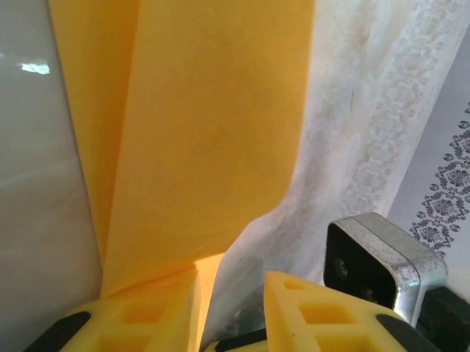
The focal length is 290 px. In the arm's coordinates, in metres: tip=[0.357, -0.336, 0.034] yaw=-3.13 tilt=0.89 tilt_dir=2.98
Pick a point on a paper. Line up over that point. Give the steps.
Paper: at (213, 125)
Going straight down, the gripper lands at: (208, 266)
Error right in the image ≈ 0.010 m
Error up in the image ≈ 0.049 m
Image right, in the arm's axes = (cos(yaw), sin(yaw)) = (cos(-3.13), sin(-3.13)) = (-1.000, -0.012)
Image up, in the arm's axes = (-sin(yaw), cos(yaw)) = (0.012, -1.000)
Move = error right × image right + error up × image up = 0.010 × (-1.000, -0.012) + 0.049 × (0.012, -1.000) = (-0.009, -0.049) m
Goal = tip + move = (0.357, -0.336) + (-0.009, -0.049) = (0.348, -0.385) m
Distance to move = √((-0.009)² + (-0.049)²) = 0.050 m
Lined up before the move (within 0.02 m)? 0.050 ≥ 0.02, so no
